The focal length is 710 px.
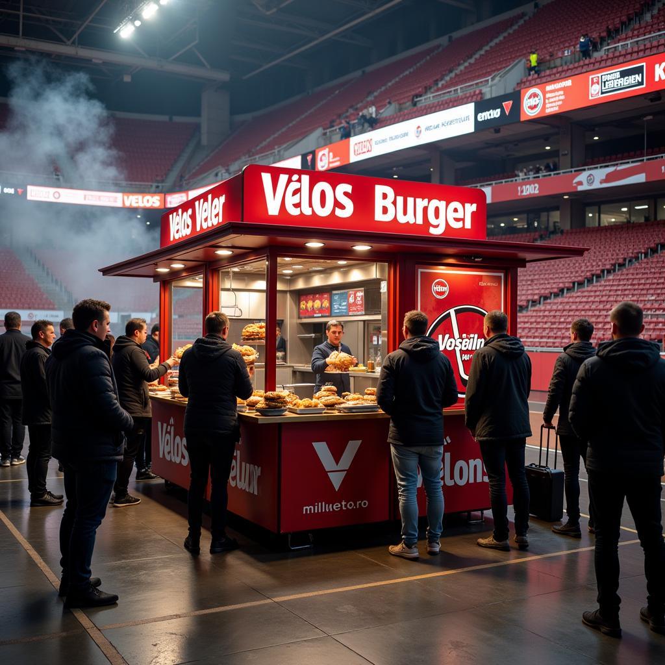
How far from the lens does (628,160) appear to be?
18.7 meters

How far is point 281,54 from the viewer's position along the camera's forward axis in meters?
33.1

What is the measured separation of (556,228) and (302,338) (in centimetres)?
1467

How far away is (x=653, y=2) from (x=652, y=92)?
200 inches

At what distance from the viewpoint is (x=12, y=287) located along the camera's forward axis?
28562mm

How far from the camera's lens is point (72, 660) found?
3322 millimetres

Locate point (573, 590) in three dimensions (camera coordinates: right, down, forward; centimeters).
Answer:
(148, 159, 438)

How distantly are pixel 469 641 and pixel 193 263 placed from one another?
4.95m

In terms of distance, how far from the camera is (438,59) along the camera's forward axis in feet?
88.5

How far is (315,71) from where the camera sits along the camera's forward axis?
3494cm

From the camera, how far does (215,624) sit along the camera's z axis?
378cm

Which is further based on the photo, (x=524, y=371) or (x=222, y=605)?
(x=524, y=371)

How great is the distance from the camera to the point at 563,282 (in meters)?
19.3

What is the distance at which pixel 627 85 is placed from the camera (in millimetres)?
16406

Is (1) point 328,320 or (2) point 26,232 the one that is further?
(2) point 26,232

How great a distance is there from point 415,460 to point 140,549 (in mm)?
2119

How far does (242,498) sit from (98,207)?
29.5 m

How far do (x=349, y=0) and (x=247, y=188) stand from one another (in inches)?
939

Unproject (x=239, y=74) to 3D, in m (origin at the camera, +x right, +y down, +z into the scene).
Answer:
(-4.62, -12.88, 35.38)

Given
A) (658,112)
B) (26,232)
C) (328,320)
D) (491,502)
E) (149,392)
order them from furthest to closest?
1. (26,232)
2. (658,112)
3. (328,320)
4. (149,392)
5. (491,502)

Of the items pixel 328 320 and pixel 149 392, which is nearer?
pixel 149 392

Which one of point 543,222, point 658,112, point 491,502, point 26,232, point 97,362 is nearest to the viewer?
point 97,362

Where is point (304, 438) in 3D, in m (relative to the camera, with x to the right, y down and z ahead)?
(-0.21, 0.78, 5.26)
